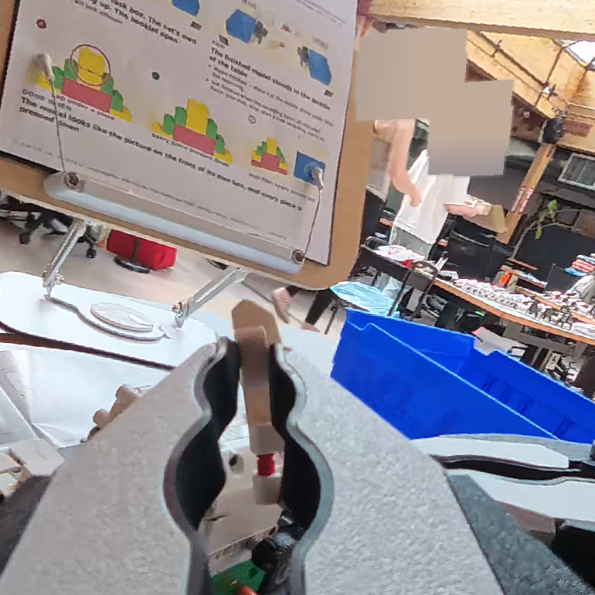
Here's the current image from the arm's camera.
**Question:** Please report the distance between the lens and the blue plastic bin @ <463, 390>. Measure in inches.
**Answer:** About 18.5 inches from the camera.

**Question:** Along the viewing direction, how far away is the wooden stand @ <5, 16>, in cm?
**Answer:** Estimated at 47.1 centimeters.

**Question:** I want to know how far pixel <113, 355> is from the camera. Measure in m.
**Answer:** Its depth is about 0.533 meters.

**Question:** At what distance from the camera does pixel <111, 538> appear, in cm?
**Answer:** The depth is 7.8 centimeters.

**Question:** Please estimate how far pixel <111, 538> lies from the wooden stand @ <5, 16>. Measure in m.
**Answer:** About 0.486 meters.

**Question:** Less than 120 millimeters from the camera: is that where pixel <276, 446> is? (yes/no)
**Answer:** No

